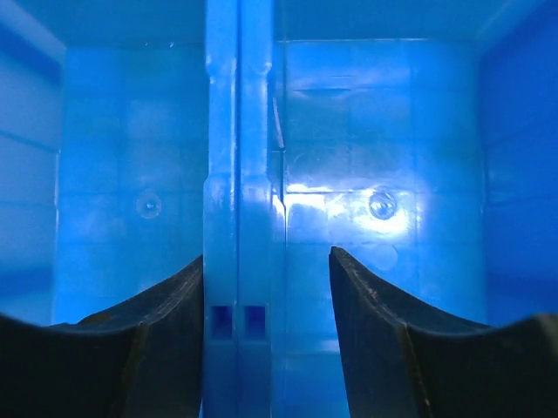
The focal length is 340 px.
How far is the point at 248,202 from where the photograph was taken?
11.2 cm

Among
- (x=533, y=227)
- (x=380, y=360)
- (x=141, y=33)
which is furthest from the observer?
(x=141, y=33)

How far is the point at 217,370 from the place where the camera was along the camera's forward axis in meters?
0.107

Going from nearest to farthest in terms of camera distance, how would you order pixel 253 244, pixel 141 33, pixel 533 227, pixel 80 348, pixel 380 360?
pixel 80 348 → pixel 380 360 → pixel 253 244 → pixel 533 227 → pixel 141 33

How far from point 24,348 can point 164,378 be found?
0.134ft

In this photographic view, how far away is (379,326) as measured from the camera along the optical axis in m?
0.076

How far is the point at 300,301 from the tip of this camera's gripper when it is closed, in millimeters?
69

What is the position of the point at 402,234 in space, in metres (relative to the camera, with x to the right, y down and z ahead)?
(0.075, 0.013, 0.208)

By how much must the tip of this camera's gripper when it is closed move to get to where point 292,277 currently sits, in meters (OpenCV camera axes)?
(0.009, 0.020, 0.060)

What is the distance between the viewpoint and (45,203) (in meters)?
0.212

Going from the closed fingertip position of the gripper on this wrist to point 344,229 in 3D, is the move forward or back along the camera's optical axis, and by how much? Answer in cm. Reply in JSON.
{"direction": "forward", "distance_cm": 6.1}

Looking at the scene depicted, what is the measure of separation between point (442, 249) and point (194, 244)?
15.2cm

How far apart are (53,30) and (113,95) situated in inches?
1.93

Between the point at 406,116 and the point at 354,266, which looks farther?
the point at 406,116

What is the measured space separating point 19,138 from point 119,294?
4.27 inches

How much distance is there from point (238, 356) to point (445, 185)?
166 millimetres

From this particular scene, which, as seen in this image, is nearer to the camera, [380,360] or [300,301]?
[380,360]

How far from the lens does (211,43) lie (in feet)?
0.381

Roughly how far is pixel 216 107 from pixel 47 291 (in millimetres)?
180

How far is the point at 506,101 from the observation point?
7.44 inches

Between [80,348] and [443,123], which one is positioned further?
[443,123]

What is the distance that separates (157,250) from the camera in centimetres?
21.6

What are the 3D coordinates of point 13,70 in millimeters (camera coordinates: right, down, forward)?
(-149, -80, 189)

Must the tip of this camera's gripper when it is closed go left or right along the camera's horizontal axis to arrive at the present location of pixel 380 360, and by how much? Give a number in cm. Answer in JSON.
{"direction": "right", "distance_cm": 2.4}

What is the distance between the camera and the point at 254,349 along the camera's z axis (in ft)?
0.352

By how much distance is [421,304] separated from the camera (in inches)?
3.36

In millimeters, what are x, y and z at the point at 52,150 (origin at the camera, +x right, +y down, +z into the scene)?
(-145, -40, 217)
